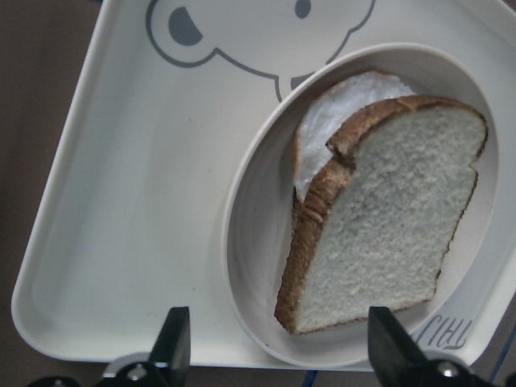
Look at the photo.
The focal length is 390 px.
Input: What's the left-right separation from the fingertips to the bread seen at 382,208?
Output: right 2 inches
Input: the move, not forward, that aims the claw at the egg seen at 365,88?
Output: right 2 inches and up 4 inches
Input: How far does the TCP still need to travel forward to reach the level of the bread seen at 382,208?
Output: 2 inches
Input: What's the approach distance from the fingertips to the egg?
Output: 2 inches
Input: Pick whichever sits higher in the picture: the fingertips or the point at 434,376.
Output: the fingertips
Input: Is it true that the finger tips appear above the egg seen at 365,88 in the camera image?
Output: no
